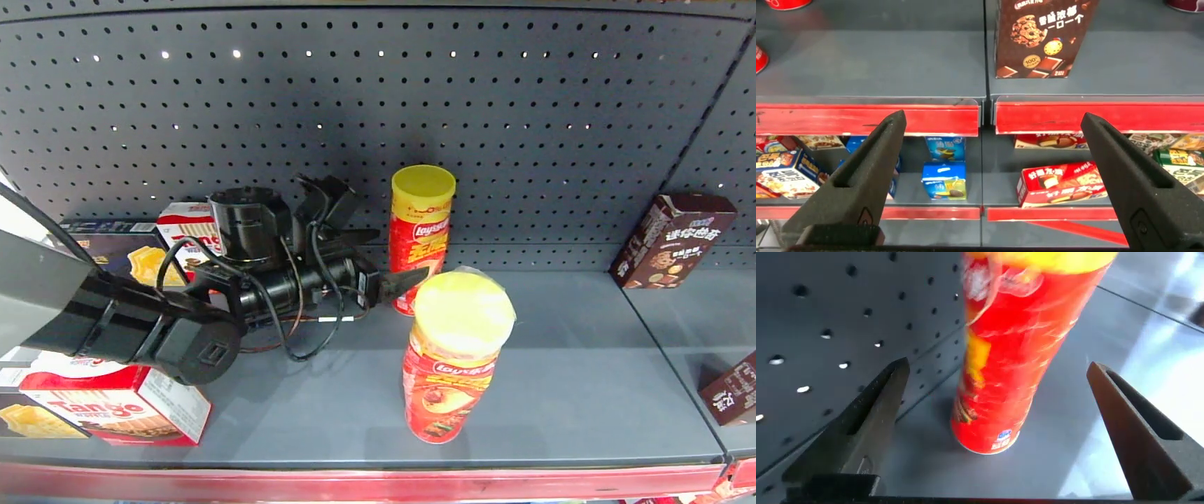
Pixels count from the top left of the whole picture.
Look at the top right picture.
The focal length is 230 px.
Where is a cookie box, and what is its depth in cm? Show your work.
Position in the image: (1043, 35)
Edge pixels: (995, 39), (1082, 39)
Apparent size = 1082 − 995 = 87 px
True size ≈ 9.2 cm
Depth = focal length × true size ÷ apparent size = 230 × 9.2 ÷ 87 = 24.3 cm
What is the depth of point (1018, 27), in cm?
23.3
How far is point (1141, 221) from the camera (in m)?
0.077
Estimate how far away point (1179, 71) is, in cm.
28.8
